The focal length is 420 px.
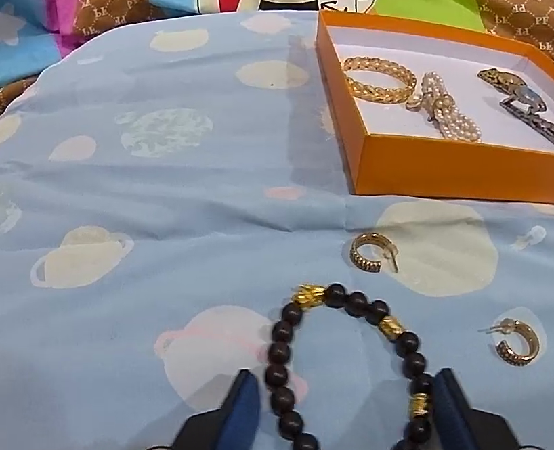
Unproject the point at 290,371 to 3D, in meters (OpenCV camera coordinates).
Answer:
(0.004, 0.046, 0.127)

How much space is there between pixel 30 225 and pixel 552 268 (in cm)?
24.1

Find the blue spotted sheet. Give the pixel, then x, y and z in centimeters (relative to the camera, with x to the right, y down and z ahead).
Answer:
[106,210], at (-7.8, -0.8, 18.0)

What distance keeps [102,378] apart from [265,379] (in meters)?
0.06

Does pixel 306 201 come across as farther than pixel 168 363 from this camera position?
Yes

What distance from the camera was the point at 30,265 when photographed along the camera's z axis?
0.517ft

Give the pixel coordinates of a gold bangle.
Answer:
[377, 78]

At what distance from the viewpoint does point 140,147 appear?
0.704 feet

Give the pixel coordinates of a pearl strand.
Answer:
(445,108)

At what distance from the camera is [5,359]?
0.13 meters

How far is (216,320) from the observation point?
14.1 centimetres

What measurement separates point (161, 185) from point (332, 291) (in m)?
0.10

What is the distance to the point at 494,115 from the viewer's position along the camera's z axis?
25.6cm

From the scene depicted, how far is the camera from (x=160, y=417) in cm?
11.5

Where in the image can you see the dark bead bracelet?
(350,389)

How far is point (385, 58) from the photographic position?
0.31 meters

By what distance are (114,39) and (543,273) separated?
39.0 centimetres

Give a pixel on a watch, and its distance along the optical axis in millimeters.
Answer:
[508, 80], 284 millimeters

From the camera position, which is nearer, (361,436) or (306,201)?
(361,436)

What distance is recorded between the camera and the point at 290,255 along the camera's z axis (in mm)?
161

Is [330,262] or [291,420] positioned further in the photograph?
[330,262]

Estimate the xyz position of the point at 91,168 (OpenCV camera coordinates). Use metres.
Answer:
(-0.098, -0.031, 0.202)
